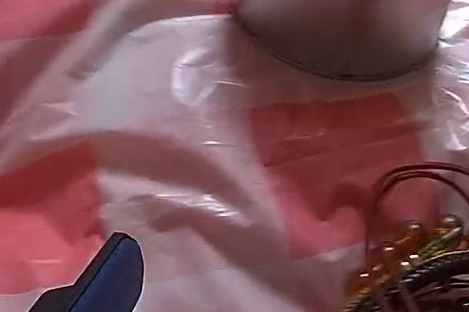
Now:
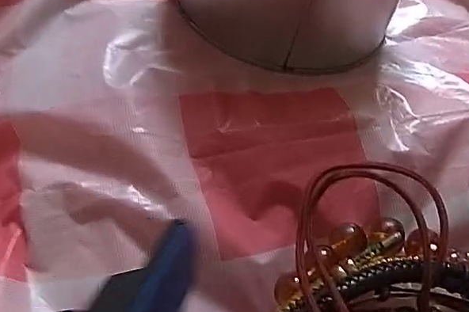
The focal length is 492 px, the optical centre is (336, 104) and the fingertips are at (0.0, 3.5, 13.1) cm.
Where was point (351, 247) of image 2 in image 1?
[414, 243]
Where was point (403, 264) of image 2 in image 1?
[463, 256]
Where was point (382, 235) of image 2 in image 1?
[442, 230]
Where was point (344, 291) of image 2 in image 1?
[408, 284]
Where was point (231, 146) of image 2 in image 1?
[299, 153]
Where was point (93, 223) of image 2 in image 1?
[172, 231]
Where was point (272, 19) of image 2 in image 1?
[330, 31]
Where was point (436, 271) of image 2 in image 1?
out of view
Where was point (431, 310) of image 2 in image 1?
out of view
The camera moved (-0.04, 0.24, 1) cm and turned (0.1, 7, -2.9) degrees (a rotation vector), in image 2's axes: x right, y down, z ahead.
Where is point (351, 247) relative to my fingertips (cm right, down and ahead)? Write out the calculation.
In image 1: (414, 243)
Lens distortion: small
Corrected for the turn = (414, 243) rotated by (-0.1, -7, 2.9) degrees = (346, 245)
Disparity in x = 346 - 351 = -5 px, too small to triangulate
Depth by eye ~ 14.5 cm
Right of the camera ~ 0.5 cm
Down from the camera ~ 4.4 cm
Offset = (right, down, depth) - fingertips = (0.5, 4.4, 14.5) - (0.0, 3.5, 13.1) = (0.5, 0.9, 1.4) cm
If I closed now, would that point be between the fingertips? maybe
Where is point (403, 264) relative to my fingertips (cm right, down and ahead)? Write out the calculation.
In image 1: (463, 256)
Lens distortion: too large to triangulate
Depth by eye ~ 12.9 cm
Right of the camera ~ 1.8 cm
Down from the camera ~ 4.4 cm
Offset = (right, down, depth) - fingertips = (1.8, 4.4, 12.9) - (0.0, 3.5, 13.1) = (1.8, 0.9, -0.2) cm
If I closed now, would that point be between the fingertips? yes
